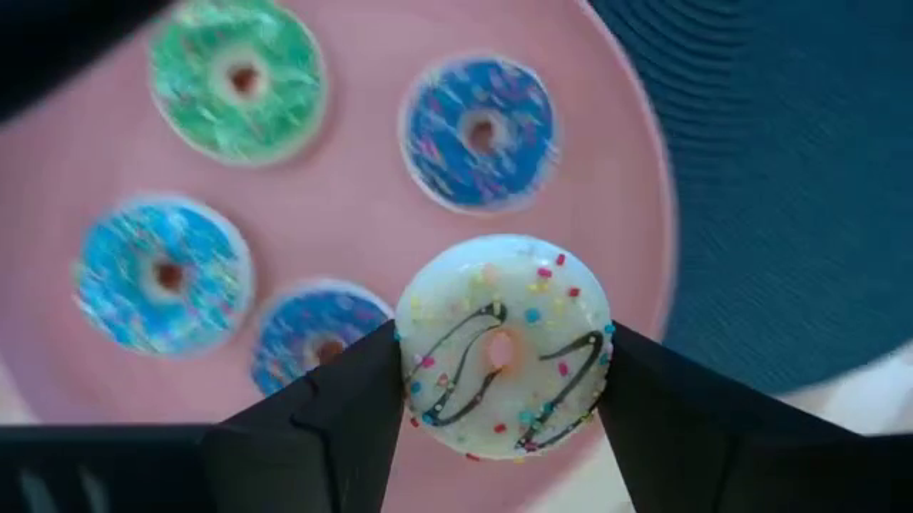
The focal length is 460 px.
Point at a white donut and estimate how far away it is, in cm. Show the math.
Position in the image: (505, 328)
Edge pixels: (491, 235), (523, 455)
Apparent size = sqrt((523 - 491)^2 + (455 - 235)^2) = 222 px
Actual size ≈ 4.4 cm
Depth = focal length * actual size / apparent size = 460 * 4.4 / 222 = 9.1 cm
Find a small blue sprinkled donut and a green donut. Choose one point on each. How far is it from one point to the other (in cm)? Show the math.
Small blue sprinkled donut: at (321, 315), depth ≈ 14.3 cm
Green donut: at (238, 73), depth ≈ 13.2 cm
Offset across the image ≈ 7.4 cm
Depth offset = 14.3 - 13.2 = 1.1 cm
Distance = sqrt(offset across the image^2 + depth offset^2) = sqrt(7.4^2 + 1.1^2) = 7.5 cm
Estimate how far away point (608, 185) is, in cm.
14.9
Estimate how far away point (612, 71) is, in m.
0.136
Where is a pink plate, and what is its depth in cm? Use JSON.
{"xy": [334, 215], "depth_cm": 15.2}
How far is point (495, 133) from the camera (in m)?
0.141
